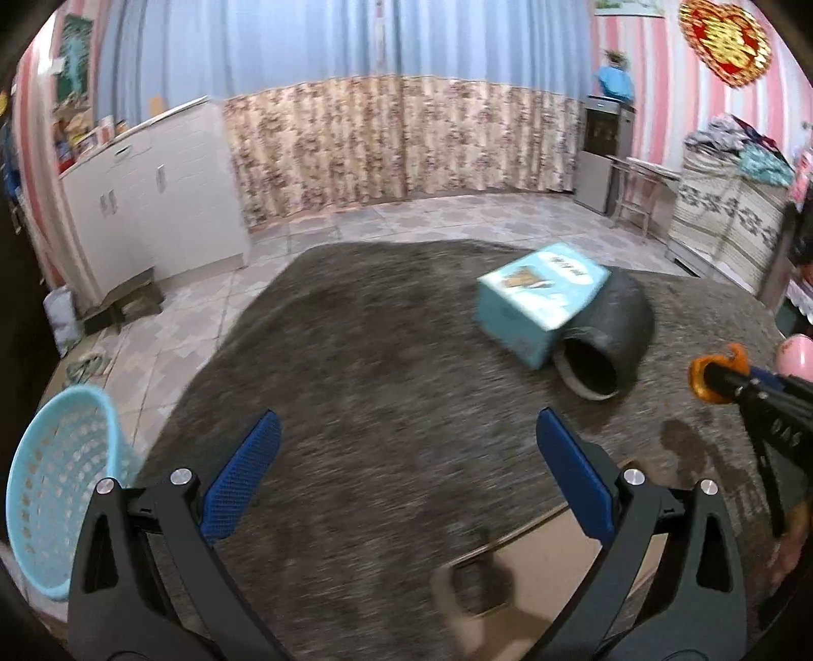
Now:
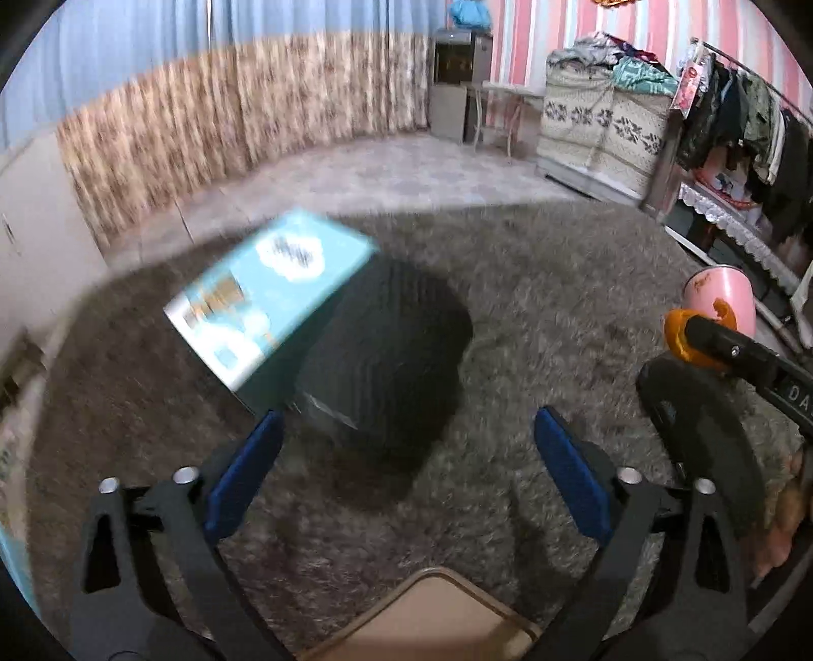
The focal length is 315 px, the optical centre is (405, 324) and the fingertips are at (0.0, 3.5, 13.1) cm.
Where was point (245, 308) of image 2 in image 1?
[547, 288]
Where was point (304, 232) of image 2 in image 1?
[568, 257]
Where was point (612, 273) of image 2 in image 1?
[730, 334]
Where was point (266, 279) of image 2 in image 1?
[554, 276]
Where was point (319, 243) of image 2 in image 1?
[581, 264]
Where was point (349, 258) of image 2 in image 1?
[600, 279]
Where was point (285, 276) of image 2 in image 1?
[566, 277]
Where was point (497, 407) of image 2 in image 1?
[666, 392]
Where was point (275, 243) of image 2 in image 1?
[552, 257]
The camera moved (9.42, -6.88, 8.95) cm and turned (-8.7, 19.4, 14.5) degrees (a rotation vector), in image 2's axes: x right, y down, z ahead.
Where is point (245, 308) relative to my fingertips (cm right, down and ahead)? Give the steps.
In image 1: (547, 288)
Lens distortion: too large to triangulate
Estimated depth: about 13.9 cm
Right of the camera: about -7.8 cm
Down from the camera: about -0.8 cm
Offset = (right, down, depth) - fingertips = (-7.8, -0.8, 13.9) - (0.0, 3.5, 13.1) = (-7.8, -4.3, 0.8) cm
Would the fingertips close on that exact spot? no
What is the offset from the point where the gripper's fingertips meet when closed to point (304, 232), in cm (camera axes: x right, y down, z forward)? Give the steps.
In image 1: (568, 257)
Lens distortion: too large to triangulate
Estimated depth: about 17.5 cm
Right of the camera: about -6.0 cm
Down from the camera: about -5.4 cm
Offset = (right, down, depth) - fingertips = (-6.0, -5.4, 17.5) - (0.0, 3.5, 13.1) = (-6.0, -8.9, 4.4) cm
Would the fingertips close on that exact spot? no
